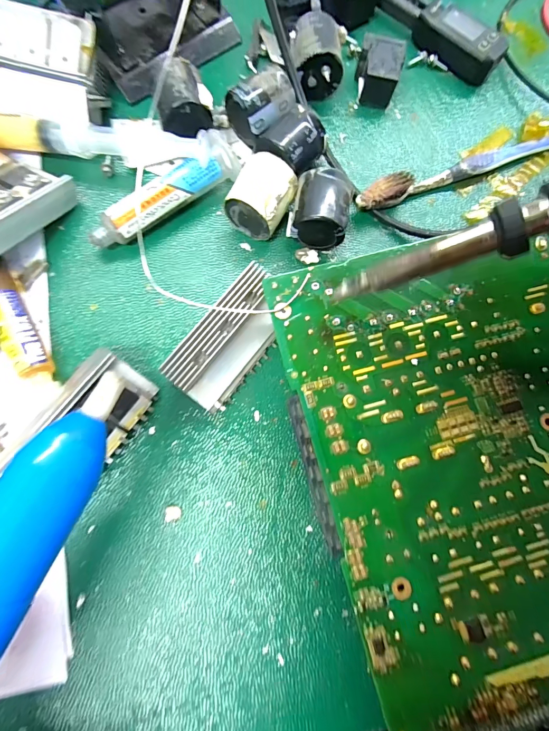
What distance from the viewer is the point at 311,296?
0.166 metres

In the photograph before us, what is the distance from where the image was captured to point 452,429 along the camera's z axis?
0.497 feet

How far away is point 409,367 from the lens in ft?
0.518

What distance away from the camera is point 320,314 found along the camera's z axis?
163 millimetres

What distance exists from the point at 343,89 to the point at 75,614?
1.091 feet

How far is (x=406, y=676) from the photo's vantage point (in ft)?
0.430

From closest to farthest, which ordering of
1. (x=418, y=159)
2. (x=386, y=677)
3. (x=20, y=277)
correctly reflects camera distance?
(x=386, y=677) < (x=20, y=277) < (x=418, y=159)

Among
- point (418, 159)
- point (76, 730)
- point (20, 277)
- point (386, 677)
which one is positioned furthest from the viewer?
point (418, 159)

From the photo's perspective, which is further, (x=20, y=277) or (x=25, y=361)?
(x=20, y=277)

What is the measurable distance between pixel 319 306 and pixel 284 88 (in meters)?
0.133

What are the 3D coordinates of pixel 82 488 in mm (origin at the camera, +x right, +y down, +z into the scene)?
(-60, 39, 111)

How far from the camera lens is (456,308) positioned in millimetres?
165

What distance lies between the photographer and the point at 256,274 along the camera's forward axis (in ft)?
0.567

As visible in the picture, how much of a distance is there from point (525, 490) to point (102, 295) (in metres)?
0.221

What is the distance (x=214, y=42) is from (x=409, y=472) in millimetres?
283

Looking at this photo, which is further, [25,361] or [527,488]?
[25,361]

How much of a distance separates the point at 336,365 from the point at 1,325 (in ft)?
0.518

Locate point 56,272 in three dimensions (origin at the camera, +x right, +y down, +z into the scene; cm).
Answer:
(-12.0, -5.1, 19.6)

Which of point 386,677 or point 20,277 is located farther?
point 20,277

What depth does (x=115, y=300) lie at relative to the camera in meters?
0.194

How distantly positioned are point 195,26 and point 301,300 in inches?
8.11

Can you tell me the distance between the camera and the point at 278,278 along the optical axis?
16.7cm

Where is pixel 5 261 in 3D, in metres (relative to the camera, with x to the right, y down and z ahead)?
(-0.142, -0.055, 0.188)
